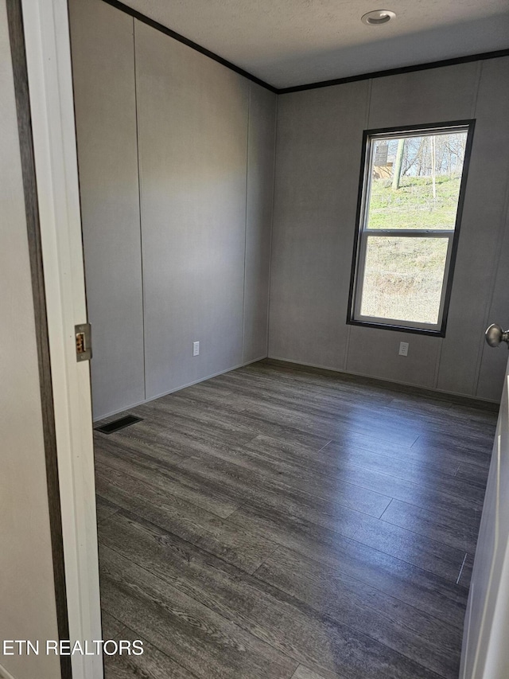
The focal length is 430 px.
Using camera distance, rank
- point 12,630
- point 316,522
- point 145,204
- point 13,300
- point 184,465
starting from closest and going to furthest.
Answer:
point 13,300 < point 12,630 < point 316,522 < point 184,465 < point 145,204

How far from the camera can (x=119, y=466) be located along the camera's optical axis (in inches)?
96.2

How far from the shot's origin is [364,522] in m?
2.03

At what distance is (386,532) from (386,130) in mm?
3340

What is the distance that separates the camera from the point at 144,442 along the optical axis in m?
2.74

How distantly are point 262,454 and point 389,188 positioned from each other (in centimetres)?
273

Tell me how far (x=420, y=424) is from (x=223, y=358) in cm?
191

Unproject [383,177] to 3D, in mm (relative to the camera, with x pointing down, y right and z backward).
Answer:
(-1489, 1192, -3920)

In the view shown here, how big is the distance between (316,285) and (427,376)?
1.39 metres

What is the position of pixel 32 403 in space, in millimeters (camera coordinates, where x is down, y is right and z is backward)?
(137, -478, -915)

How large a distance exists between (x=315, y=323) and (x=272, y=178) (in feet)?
5.19

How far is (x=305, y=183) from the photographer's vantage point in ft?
14.1

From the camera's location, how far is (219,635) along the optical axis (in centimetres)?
142

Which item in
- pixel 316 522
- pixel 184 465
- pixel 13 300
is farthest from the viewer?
pixel 184 465

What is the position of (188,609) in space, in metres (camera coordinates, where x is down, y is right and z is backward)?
(0.96, -0.23, -1.52)

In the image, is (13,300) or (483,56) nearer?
(13,300)

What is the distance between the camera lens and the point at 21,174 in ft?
2.60

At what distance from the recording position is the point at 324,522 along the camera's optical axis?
202 centimetres

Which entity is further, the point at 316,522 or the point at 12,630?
the point at 316,522

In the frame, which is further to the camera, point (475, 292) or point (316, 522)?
point (475, 292)

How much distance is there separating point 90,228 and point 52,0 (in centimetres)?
215

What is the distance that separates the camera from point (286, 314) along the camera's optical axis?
15.3ft

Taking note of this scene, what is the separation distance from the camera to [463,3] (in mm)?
2596
